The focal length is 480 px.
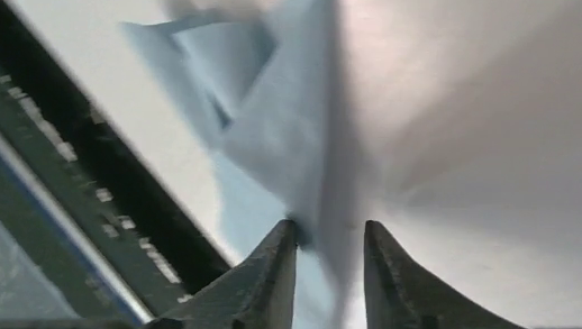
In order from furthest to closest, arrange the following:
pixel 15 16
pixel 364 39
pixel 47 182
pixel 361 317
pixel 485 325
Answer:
1. pixel 47 182
2. pixel 15 16
3. pixel 361 317
4. pixel 364 39
5. pixel 485 325

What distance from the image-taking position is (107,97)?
21.3 centimetres

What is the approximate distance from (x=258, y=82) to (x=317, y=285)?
0.256 ft

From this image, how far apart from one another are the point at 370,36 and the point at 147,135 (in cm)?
11.3

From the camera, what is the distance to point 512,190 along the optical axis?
0.413 feet

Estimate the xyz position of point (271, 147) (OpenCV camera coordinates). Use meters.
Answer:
(-0.006, -0.005, 0.159)

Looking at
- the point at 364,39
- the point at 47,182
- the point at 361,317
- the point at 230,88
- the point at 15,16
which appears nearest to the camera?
the point at 364,39

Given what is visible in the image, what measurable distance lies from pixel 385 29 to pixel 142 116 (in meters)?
0.116

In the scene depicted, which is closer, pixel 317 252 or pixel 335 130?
pixel 335 130

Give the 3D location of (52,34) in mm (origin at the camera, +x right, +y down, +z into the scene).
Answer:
(-101, -55, 215)

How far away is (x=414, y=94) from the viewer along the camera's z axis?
131mm

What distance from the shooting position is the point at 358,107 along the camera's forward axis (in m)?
0.144

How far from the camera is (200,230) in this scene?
0.226 meters

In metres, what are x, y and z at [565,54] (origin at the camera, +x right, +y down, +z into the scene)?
(0.063, -0.025, 0.105)

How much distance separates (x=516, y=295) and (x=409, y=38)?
8.2cm

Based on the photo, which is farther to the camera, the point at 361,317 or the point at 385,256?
the point at 361,317

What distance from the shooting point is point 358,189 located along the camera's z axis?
0.156m

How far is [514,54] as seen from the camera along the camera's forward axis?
0.368 feet

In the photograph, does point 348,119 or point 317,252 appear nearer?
point 348,119

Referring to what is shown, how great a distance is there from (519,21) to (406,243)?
76 millimetres

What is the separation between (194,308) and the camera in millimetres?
84

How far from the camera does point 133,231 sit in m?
0.243
